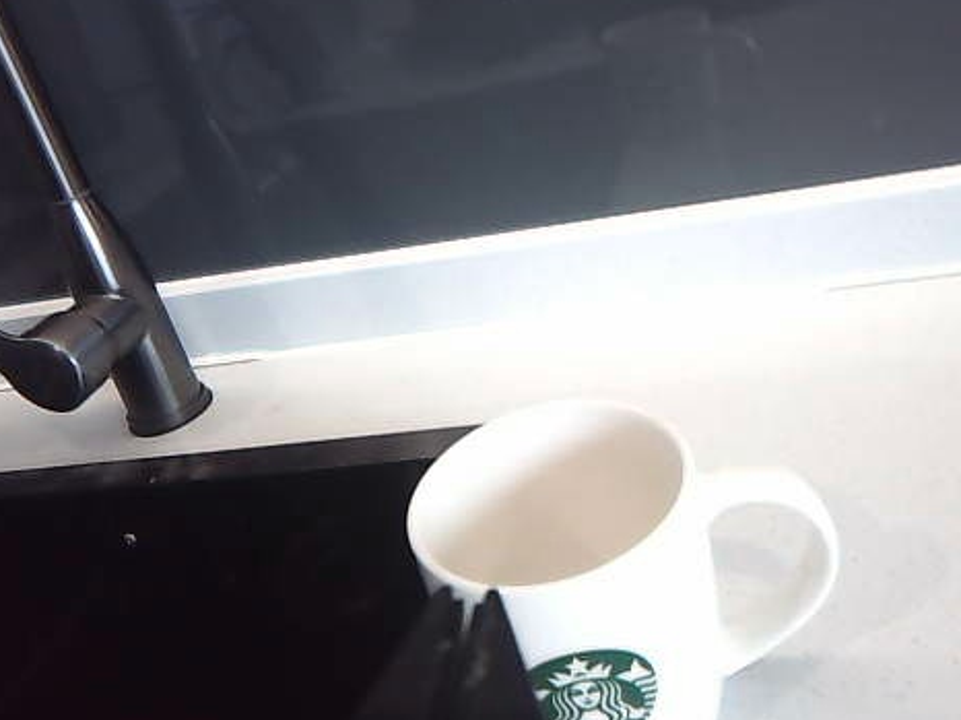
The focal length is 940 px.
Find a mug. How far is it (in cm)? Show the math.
Location: (574, 506)
Edges: (463, 437), (741, 668)
Span in pixels = √((741 − 463)² + (668 − 437)²) = 361 px
True span ≈ 11.5 cm
Depth = focal length × true span / span in pixels = 940 × 11.5 / 361 = 29.9 cm
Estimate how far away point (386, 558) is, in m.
0.396
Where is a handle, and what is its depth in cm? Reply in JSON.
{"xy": [743, 485], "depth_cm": 27.7}
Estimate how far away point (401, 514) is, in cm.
42.2
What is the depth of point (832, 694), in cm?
29.6
